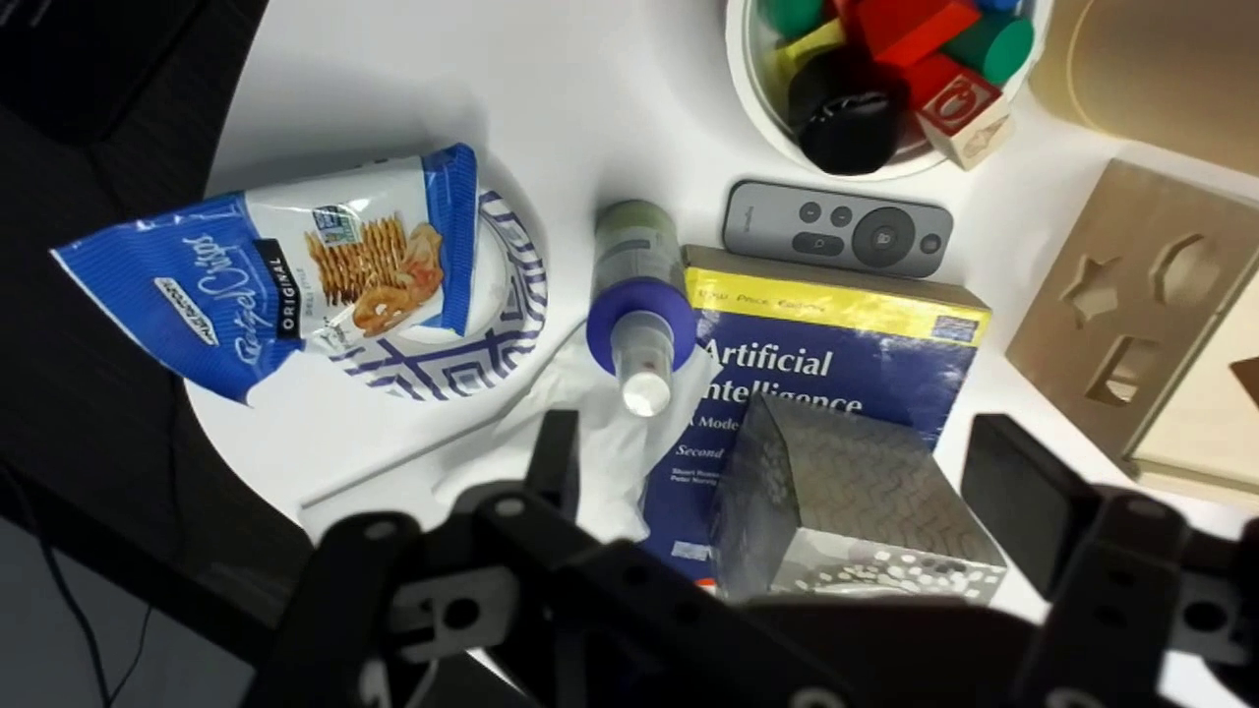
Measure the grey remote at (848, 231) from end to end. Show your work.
Real size ≈ 13.7 cm
Edges: (727, 215), (946, 245)
Size in pixels = √((946 - 727)² + (245 - 215)²) = 221 px
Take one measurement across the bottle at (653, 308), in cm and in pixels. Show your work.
Real size ≈ 4.5 cm
Edges: (590, 308), (690, 308)
Size in pixels = 690 - 590 = 100 px
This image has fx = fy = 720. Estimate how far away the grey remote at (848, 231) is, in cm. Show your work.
Depth = focal length · real size / size in pixels = 720 · 13.7 / 221 = 44.6 cm
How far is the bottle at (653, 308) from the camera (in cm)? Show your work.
Depth = focal length · real size / size in pixels = 720 · 4.5 / 100 = 32.4 cm
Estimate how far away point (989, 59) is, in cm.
33.8
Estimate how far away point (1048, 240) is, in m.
0.452
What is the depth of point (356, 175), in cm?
35.9
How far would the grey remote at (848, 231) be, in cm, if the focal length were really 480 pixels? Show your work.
Depth = focal length · real size / size in pixels = 480 · 13.7 / 221 = 29.8 cm
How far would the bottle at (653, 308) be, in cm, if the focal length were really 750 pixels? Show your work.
Depth = focal length · real size / size in pixels = 750 · 4.5 / 100 = 33.8 cm
